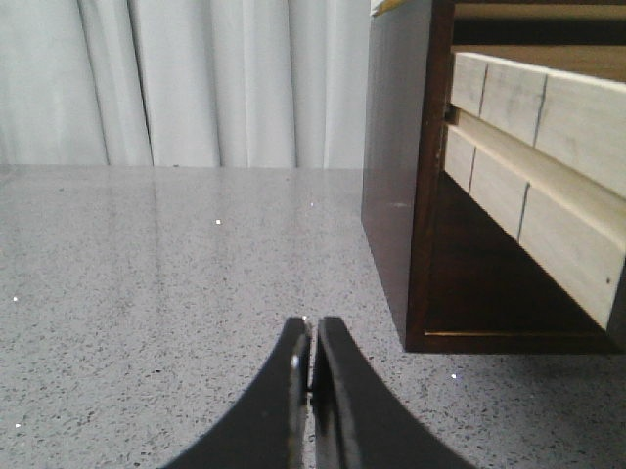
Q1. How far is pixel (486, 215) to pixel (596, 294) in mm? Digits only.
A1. 140

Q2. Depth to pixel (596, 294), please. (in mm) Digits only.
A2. 135

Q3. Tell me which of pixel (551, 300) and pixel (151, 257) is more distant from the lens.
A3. pixel (151, 257)

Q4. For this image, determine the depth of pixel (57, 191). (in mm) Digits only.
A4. 633

